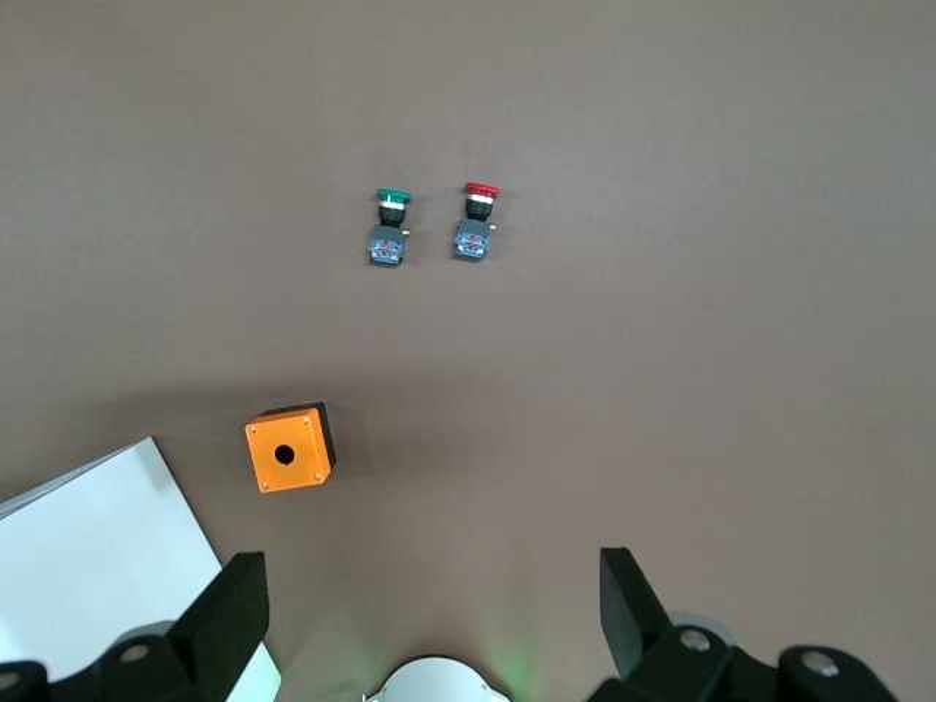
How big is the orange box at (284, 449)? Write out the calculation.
Real size: about 8.4 cm
Edges: (252, 456), (331, 439)
Size in pixels = sqrt((331 - 252)^2 + (456 - 439)^2) = 81 px
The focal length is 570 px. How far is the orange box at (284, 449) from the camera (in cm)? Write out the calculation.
Distance from the camera = focal length * real size / size in pixels = 570 * 8.4 / 81 = 59.1 cm
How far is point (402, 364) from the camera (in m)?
0.654
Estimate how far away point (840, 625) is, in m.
0.704
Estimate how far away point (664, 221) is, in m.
0.628
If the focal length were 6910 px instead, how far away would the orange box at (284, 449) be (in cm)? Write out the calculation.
Distance from the camera = focal length * real size / size in pixels = 6910 * 8.4 / 81 = 716.6 cm
